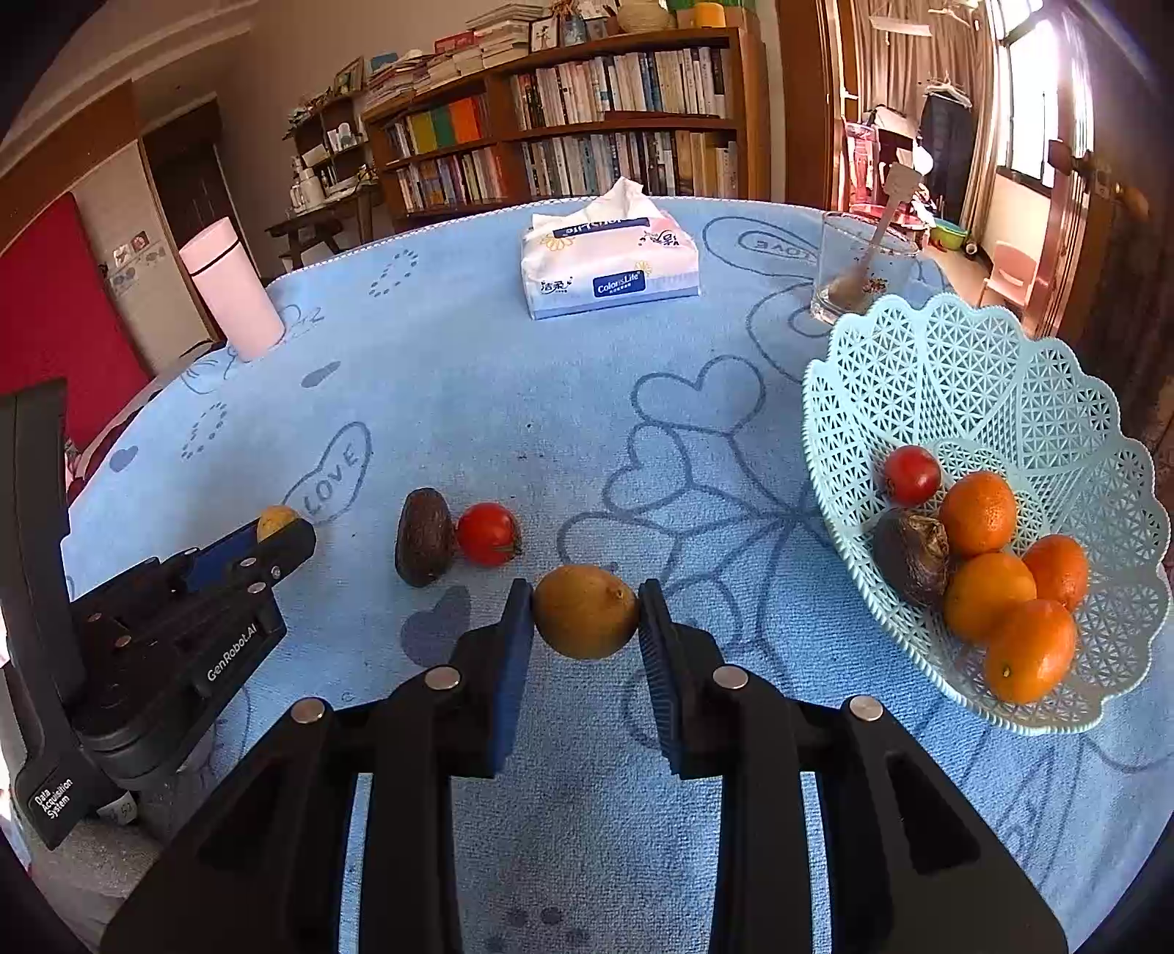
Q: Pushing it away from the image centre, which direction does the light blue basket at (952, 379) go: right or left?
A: Right.
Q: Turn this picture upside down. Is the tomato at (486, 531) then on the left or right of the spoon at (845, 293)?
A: Right.
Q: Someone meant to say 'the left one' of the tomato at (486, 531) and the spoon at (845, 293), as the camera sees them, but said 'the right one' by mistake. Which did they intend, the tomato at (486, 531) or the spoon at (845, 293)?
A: The tomato.
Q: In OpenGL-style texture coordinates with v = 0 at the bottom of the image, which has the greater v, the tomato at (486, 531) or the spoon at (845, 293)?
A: The spoon.
